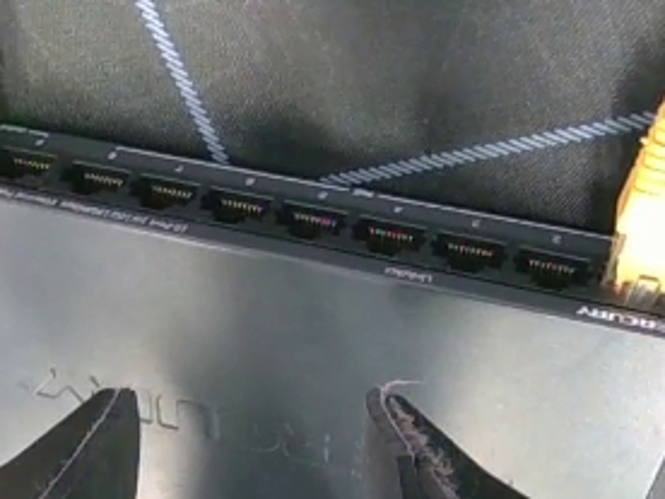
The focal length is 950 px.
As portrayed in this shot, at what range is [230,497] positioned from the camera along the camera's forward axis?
8.44 inches

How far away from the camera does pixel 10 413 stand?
0.710ft

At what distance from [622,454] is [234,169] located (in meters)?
0.090

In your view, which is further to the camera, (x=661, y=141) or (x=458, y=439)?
(x=458, y=439)

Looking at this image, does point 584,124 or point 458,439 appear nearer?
point 584,124

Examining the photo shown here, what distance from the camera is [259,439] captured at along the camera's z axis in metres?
0.199

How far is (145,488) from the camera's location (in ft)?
0.723

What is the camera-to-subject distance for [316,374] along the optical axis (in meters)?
0.183

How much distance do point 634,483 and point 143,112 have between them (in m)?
0.117

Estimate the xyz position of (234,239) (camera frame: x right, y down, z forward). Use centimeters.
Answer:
(-1.8, -0.2, 17.0)

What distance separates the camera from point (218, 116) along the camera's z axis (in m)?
0.181

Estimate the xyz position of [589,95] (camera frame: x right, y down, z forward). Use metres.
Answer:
(0.042, -0.025, 0.160)

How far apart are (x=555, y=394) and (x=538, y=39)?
0.061 metres

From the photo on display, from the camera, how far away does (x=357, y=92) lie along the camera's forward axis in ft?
0.558

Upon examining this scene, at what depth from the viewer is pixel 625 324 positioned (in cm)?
15.8

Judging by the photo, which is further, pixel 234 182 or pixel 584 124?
pixel 234 182

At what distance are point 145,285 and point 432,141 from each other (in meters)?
0.060

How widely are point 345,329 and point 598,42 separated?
6.5 centimetres

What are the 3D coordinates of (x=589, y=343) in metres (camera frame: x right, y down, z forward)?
(0.043, 0.016, 0.161)

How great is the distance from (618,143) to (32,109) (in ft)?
0.372

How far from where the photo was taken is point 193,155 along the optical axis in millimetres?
188
